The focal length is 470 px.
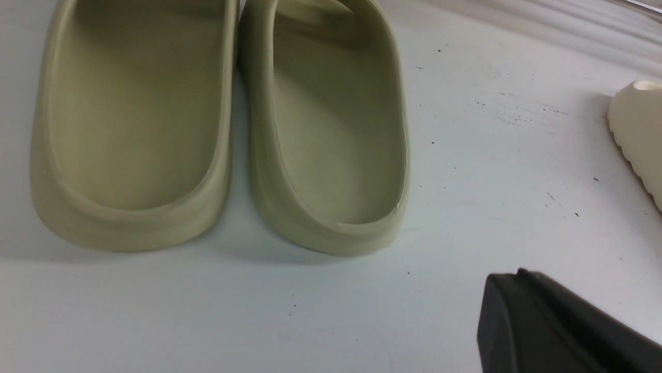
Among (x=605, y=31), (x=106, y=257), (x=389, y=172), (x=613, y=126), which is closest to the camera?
(x=106, y=257)

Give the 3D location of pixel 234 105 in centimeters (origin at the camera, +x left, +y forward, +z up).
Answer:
(6.2, 29.3, 5.4)

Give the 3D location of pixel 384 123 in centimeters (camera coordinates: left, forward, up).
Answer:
(-3.1, 28.2, 4.2)

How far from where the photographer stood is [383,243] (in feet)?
0.80

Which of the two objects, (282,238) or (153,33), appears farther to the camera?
(153,33)

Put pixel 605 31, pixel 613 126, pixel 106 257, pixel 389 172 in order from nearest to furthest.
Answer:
pixel 106 257 → pixel 389 172 → pixel 613 126 → pixel 605 31

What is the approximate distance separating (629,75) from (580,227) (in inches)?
12.38

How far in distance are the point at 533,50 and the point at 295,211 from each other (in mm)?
394

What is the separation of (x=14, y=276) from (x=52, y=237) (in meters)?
0.02

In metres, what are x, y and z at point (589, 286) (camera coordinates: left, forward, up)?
(-0.153, 0.282, -0.057)

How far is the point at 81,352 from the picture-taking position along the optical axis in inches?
6.92

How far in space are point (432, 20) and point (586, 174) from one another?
0.711 feet

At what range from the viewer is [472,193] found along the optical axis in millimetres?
308

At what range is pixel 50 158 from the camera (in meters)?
0.19

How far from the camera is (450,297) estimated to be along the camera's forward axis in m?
0.24

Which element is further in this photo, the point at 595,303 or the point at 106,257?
the point at 595,303

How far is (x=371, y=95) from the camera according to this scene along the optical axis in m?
0.30

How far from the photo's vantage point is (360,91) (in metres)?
0.31

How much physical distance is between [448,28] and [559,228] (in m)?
0.25

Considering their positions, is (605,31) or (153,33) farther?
(605,31)

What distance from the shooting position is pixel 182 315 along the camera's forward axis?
196 millimetres

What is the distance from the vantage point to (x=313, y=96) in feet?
0.98

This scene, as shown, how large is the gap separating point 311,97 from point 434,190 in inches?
3.90
